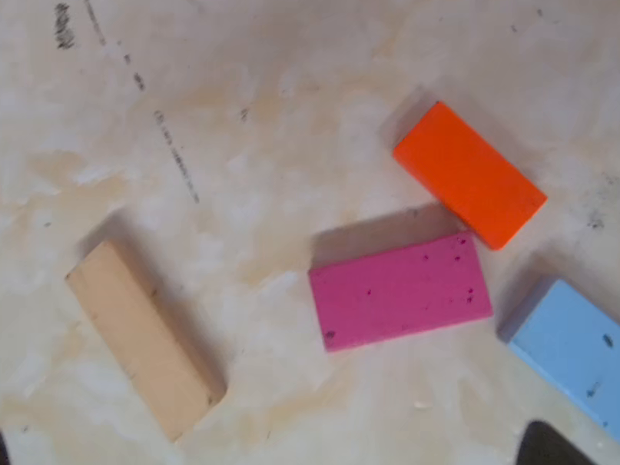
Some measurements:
The overall length of the tan stray block works out to 74 mm.
The real width of the tan stray block is roughly 26 mm.
